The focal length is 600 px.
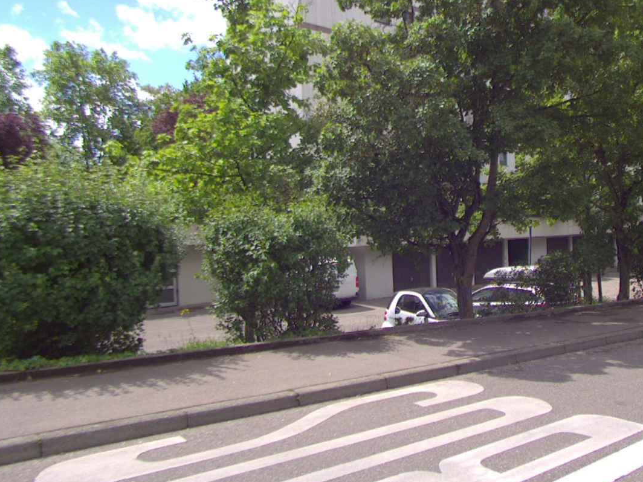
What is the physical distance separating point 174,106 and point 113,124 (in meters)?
64.2

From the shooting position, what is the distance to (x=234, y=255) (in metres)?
8.12

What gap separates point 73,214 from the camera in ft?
20.8

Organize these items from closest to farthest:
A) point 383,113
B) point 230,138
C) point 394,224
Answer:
1. point 383,113
2. point 394,224
3. point 230,138

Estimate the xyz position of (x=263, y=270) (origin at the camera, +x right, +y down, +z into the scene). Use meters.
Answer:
(-0.73, 0.37, 7.91)

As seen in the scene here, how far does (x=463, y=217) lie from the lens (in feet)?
36.0

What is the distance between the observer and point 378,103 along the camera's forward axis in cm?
798

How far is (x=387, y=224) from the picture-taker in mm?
9824

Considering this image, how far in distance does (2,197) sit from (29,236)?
477 mm

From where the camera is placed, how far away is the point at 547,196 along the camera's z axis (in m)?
11.1

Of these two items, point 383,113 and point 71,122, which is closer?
point 383,113

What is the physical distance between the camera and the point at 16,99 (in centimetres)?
7130

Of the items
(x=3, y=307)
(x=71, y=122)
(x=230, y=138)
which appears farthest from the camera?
(x=71, y=122)

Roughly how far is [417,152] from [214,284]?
3616mm

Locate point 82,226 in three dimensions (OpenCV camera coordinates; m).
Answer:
(-2.45, -0.14, 6.63)

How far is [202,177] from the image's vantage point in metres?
11.2

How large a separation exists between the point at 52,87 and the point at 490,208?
71118 mm

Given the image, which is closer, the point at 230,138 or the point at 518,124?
the point at 518,124

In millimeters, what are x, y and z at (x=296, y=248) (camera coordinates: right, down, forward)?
(-298, 89, 7868)

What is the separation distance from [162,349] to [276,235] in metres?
10.7

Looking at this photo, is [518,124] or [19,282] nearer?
[19,282]

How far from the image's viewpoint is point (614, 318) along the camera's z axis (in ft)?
31.0

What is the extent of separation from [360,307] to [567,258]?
12462 millimetres
